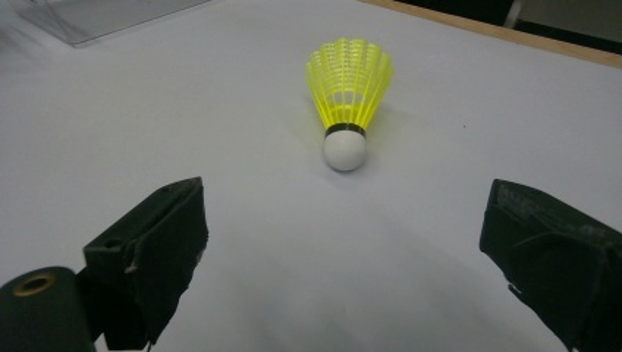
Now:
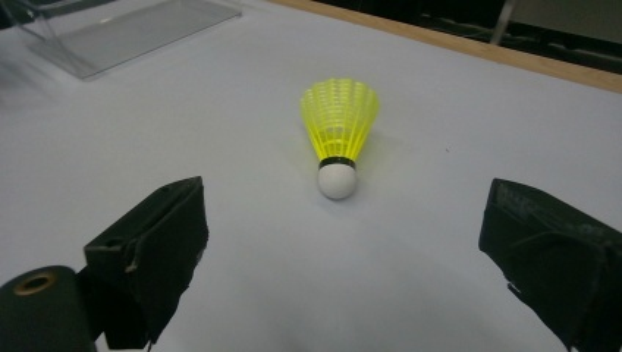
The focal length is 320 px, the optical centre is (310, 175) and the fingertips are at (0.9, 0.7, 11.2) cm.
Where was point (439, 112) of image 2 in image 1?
[454, 88]
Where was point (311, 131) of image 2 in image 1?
[317, 96]
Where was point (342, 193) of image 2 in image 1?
[350, 164]
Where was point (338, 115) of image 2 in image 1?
[348, 78]
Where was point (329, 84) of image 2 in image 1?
[339, 44]
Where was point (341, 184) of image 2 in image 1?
[349, 153]
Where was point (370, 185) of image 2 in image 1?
[380, 159]
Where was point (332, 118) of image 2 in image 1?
[341, 81]
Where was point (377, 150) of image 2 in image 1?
[388, 123]
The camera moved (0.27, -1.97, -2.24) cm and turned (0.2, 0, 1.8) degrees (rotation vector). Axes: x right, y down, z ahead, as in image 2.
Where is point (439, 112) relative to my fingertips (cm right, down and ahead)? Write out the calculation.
In image 1: (454, 88)
Lens distortion: small
Corrected for the turn = (454, 88) rotated by (-0.2, 0, -1.8) degrees = (451, 85)
Disparity in y = 85 - 112 = -27 px
Pixels from centre = 85 - 175 = -90 px
Depth = (focal length × move down - pixels from centre × move ahead) / disparity = (320 × (-1.97) - (-90) × (-2.24)) / (-27) = (-630.4 - 201.6) / (-27) = -832 / (-27) = 30.8 cm
Right of the camera = (x - centre x) × depth / focal length = (439 - 310) × 30.8 / 320 = 12.4 cm
Down from the camera = (y - centre y) × depth / focal length = (112 - 175) × 30.8 / 320 = -6.1 cm
Offset = (right, down, depth) - fingertips = (12.4, -6.1, 30.8) - (0.9, 0.7, 11.2) = (11.5, -6.8, 19.6) cm
Would closing now pinch that exact spot? no
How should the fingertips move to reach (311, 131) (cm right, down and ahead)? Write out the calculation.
In image 1: (317, 96)
Lens distortion: small
Corrected for the turn = (317, 96) rotated by (-0.2, 0, -1.8) degrees = (315, 97)
Disparity in y = 97 - 131 = -34 px
Pixels from centre = 97 - 175 = -78 px
Depth = (focal length × move down - pixels from centre × move ahead) / disparity = (320 × (-1.97) - (-78) × (-2.24)) / (-34) = (-630.4 - 174.72) / (-34) = -805.12 / (-34) = 23.7 cm
Right of the camera = (x - centre x) × depth / focal length = (311 - 310) × 23.7 / 320 = 0.1 cm
Down from the camera = (y - centre y) × depth / focal length = (131 - 175) × 23.7 / 320 = -3.3 cm
Offset = (right, down, depth) - fingertips = (0.1, -3.3, 23.7) - (0.9, 0.7, 11.2) = (-0.8, -4.0, 12.5) cm
Would closing now pinch that exact spot? no
